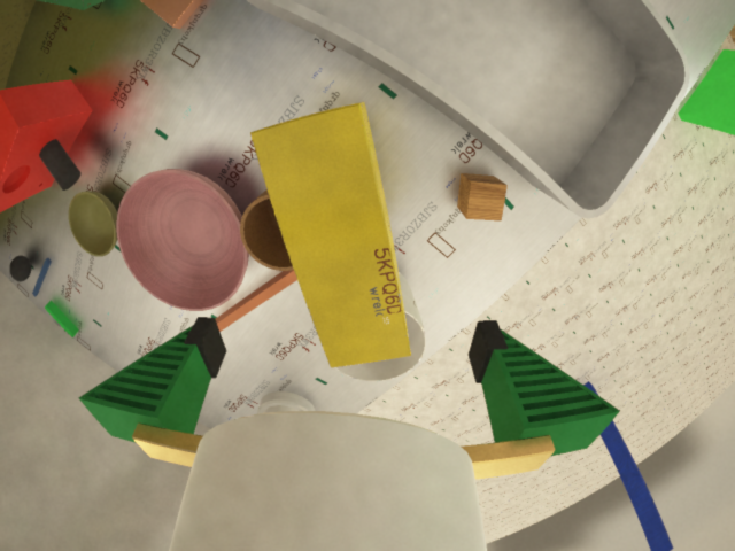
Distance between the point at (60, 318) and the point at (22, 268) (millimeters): 111 millimeters
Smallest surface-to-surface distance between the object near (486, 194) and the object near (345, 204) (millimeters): 71 millimeters
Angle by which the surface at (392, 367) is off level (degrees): 88 degrees
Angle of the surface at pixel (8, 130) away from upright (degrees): 90 degrees
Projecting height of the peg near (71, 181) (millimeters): 54 millimeters
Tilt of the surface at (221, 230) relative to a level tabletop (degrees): 4 degrees
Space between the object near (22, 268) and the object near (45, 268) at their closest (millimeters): 16 millimeters
